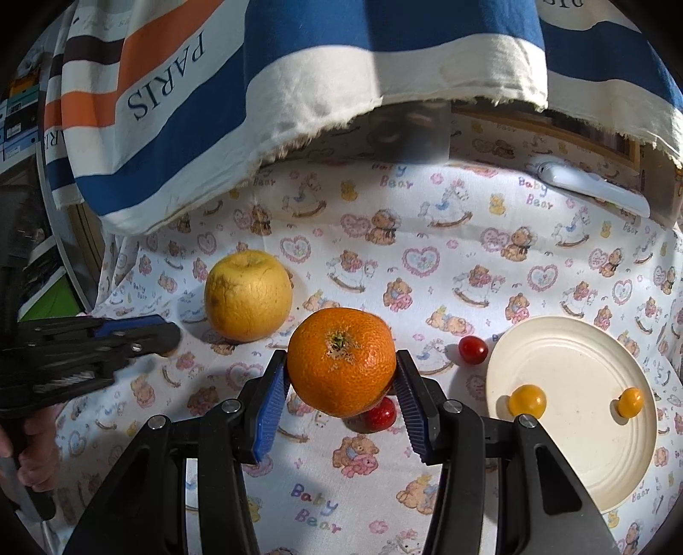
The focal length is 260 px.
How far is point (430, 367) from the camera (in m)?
0.205
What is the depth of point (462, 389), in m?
0.181
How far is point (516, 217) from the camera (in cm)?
18.8
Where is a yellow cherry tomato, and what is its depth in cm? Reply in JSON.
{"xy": [527, 399], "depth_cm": 13.4}
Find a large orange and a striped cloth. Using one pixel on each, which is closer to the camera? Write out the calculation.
Large orange: pixel (340, 353), depth ≈ 9.9 cm
Striped cloth: pixel (169, 99), depth ≈ 17.0 cm
Comparison: 9.9 < 17.0
Closer: large orange
